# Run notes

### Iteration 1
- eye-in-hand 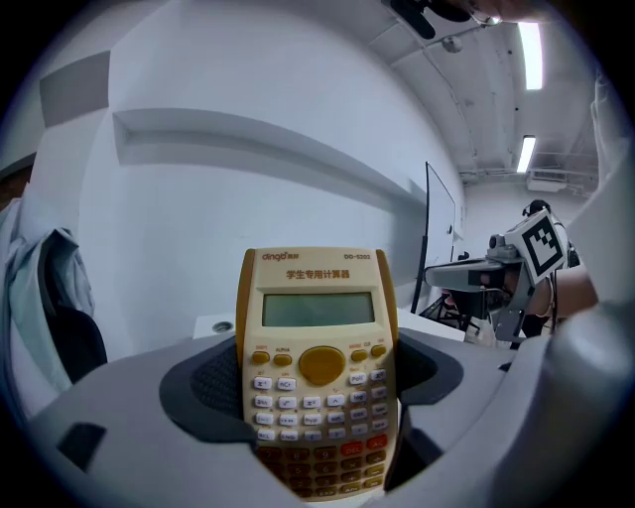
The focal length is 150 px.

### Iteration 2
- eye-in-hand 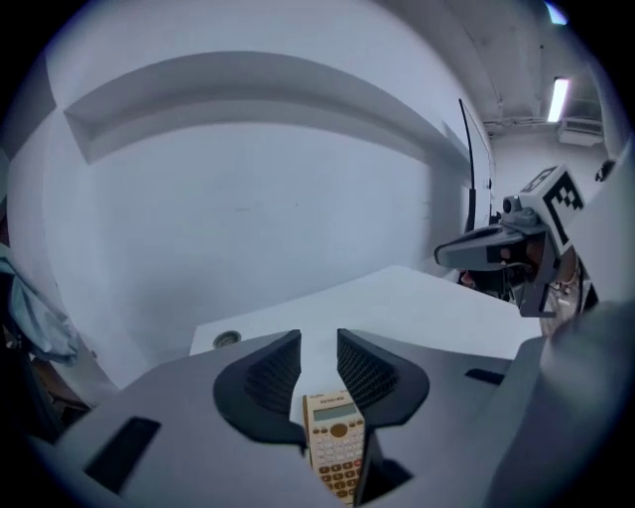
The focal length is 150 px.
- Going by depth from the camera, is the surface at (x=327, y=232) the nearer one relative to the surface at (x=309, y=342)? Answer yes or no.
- no
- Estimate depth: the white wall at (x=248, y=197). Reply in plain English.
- Roughly 43.3 cm.
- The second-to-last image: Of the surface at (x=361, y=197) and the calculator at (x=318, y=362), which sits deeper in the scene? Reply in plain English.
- The surface at (x=361, y=197) is more distant.
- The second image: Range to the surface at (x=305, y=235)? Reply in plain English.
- 54.7 cm.
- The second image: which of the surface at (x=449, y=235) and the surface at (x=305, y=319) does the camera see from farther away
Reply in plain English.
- The more distant is the surface at (x=449, y=235).
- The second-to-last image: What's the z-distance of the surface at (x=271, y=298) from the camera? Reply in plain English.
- It's 7.3 cm away.
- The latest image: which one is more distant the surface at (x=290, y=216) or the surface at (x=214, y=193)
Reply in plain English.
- The surface at (x=290, y=216) sits farther back.
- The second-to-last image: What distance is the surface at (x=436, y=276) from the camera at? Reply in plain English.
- That's 17.7 cm.
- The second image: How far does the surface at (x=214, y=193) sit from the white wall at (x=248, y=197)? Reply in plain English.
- Estimated: 10.5 cm.
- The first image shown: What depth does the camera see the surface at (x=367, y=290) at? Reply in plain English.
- About 7.7 cm.
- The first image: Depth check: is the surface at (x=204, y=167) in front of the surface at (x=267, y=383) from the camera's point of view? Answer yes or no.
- no
